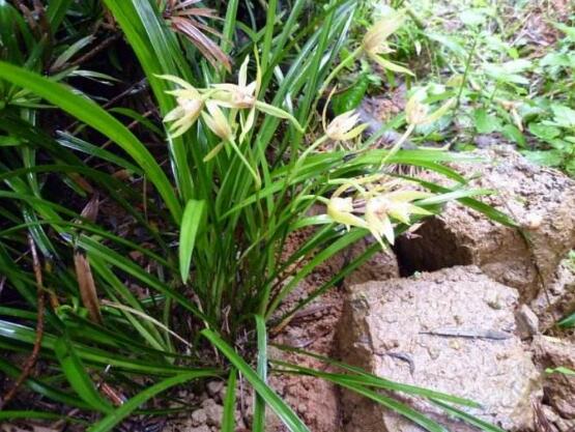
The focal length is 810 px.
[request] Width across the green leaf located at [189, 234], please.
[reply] 1.3 centimeters
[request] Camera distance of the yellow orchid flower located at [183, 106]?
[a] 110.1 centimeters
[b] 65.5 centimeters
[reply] b
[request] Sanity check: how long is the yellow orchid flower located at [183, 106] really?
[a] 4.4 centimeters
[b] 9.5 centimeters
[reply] a
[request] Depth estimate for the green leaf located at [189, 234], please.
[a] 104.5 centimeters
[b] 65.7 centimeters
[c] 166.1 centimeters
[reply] b
